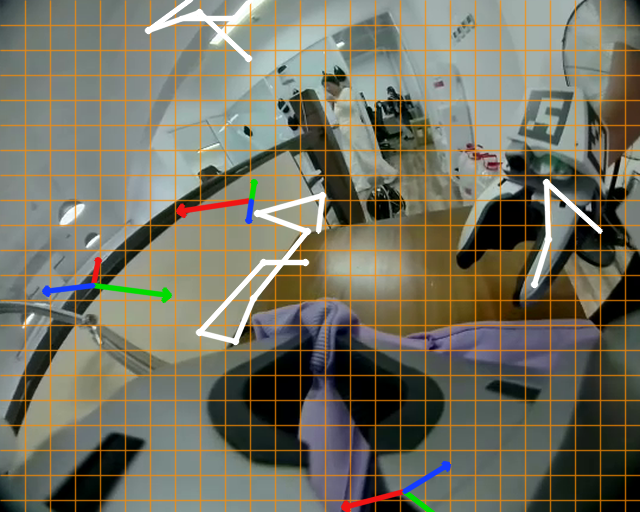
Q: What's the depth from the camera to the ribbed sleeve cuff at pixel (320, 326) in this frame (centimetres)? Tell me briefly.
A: 10.7 centimetres, roughly.
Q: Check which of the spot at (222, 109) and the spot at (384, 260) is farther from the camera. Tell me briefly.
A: Farther: the spot at (222, 109)
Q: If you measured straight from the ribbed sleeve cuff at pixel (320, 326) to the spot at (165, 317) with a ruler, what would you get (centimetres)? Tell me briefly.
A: Looks like 30.9 centimetres.
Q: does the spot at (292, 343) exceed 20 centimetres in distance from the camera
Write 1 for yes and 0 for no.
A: 0
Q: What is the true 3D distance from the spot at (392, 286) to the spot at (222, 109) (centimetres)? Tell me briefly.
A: I'd say 434.8 centimetres.
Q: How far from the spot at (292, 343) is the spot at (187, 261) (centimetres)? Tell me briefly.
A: roughly 31.3 centimetres
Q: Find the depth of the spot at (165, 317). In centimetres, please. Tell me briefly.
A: Estimated at 24.6 centimetres.
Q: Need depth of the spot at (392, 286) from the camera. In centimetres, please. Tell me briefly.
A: Maybe 28.9 centimetres.
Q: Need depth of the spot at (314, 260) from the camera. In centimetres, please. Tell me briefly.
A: Estimated at 44.3 centimetres.
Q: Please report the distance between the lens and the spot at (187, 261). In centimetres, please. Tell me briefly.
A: 29.3 centimetres.
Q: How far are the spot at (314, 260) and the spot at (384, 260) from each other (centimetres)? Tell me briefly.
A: Roughly 17.3 centimetres in a straight line.
